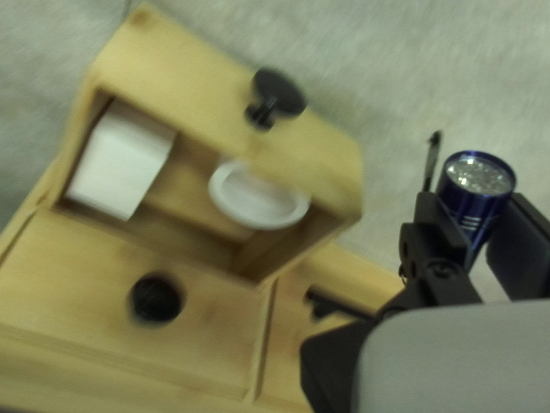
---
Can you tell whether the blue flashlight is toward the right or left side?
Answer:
right
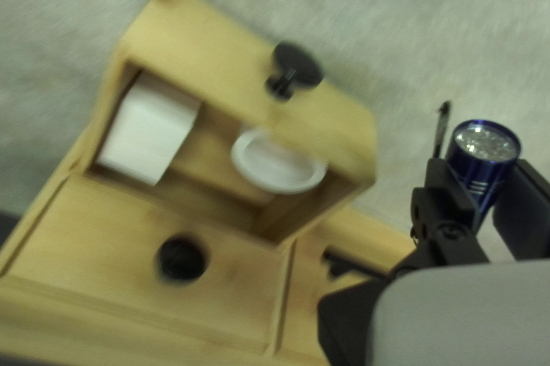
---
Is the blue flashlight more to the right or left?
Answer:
right
